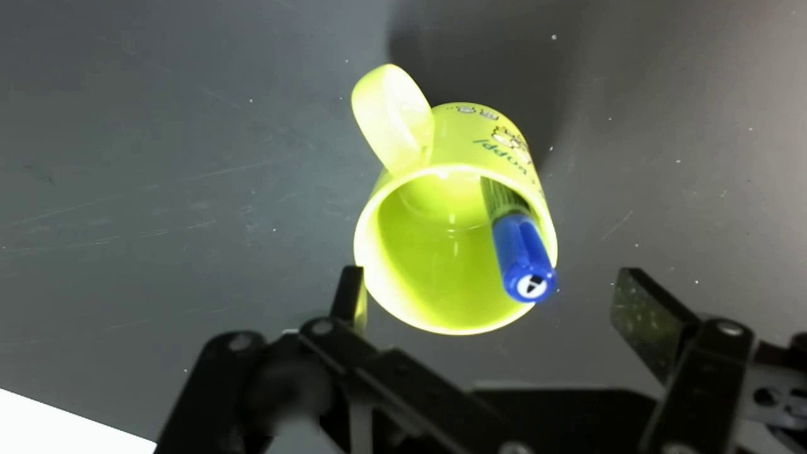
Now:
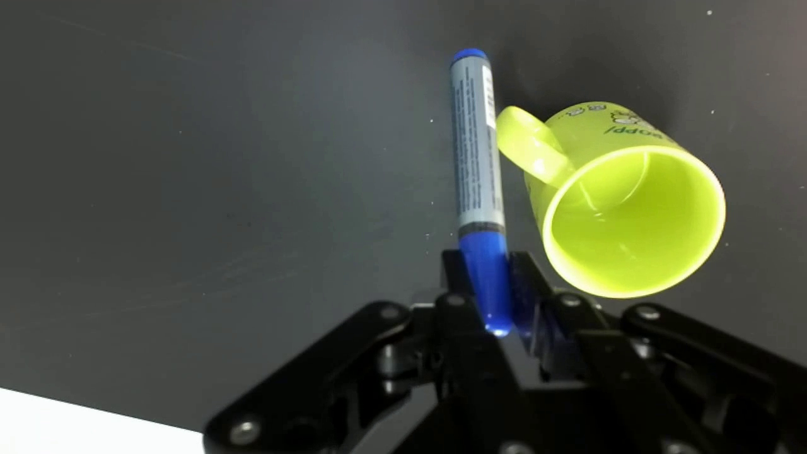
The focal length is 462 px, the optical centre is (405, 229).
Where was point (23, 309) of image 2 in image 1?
out of view
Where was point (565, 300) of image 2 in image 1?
on the gripper
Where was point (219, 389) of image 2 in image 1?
[28, 352]
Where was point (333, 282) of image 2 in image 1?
[147, 260]
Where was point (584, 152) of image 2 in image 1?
moved
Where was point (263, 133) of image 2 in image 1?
[59, 78]
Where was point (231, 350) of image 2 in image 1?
[39, 313]
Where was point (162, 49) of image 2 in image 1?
out of view
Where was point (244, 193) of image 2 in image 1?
[42, 144]
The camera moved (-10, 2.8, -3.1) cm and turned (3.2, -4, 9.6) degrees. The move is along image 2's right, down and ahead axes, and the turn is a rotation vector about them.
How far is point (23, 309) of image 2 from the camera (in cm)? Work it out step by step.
In image 1: out of view, so can't triangulate
Depth by eye ≈ 44.2 cm
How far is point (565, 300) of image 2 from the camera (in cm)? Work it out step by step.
In image 1: it moves with the camera, so can't triangulate
Depth by eye ≈ 12.7 cm
